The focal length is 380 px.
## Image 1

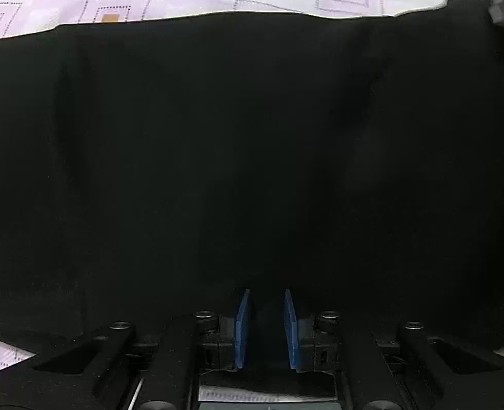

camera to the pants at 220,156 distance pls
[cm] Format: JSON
{"value_cm": 14.4}

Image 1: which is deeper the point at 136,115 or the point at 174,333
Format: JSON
{"value": "point at 136,115"}

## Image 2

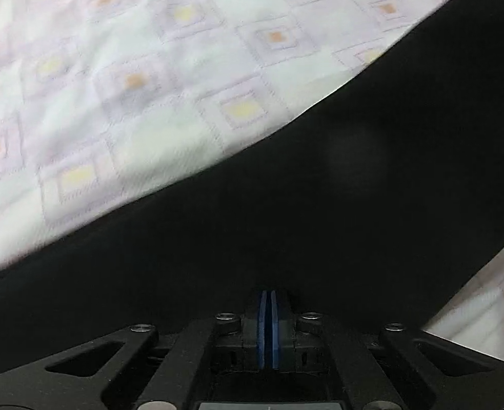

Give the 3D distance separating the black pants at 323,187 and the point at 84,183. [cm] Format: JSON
{"value_cm": 10.1}

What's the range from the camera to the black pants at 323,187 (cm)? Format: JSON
{"value_cm": 15.2}

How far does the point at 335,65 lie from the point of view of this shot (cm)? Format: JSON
{"value_cm": 18.8}

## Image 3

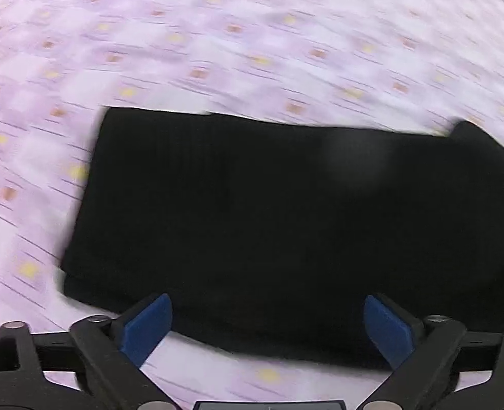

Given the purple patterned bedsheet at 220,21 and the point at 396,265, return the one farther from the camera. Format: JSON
{"value": "purple patterned bedsheet at 220,21"}

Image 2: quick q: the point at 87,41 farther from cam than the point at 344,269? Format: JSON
{"value": true}

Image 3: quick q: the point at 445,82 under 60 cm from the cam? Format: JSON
{"value": true}

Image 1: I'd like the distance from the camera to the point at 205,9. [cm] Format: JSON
{"value_cm": 16.8}

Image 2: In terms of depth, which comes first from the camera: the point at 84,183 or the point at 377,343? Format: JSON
{"value": "point at 377,343"}

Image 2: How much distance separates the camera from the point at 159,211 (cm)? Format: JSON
{"value_cm": 15.0}

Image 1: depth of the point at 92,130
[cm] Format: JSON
{"value_cm": 14.7}

